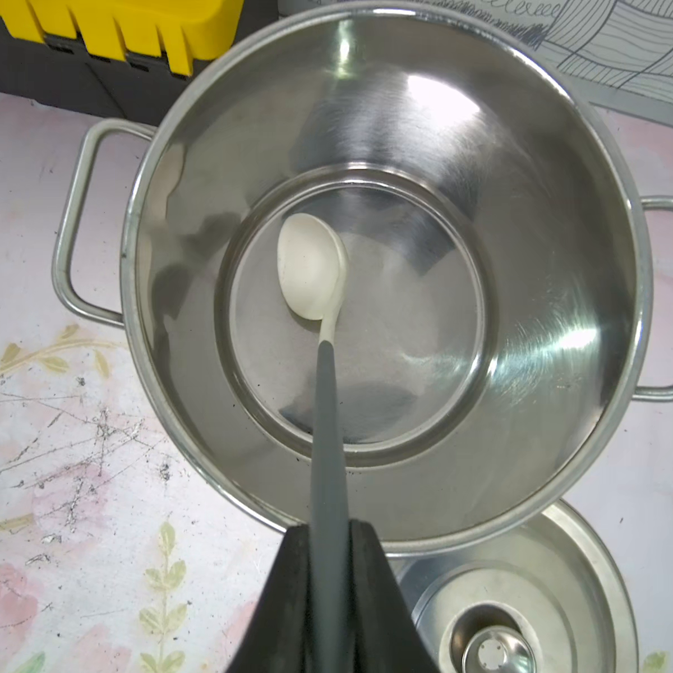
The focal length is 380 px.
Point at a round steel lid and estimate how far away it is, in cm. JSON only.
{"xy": [519, 604], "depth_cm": 31.5}
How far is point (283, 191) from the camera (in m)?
0.350
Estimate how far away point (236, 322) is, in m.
0.349
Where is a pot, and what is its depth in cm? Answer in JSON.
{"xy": [388, 120], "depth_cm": 28.2}
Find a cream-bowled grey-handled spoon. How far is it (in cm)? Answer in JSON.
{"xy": [313, 262], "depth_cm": 29.1}
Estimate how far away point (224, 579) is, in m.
0.330
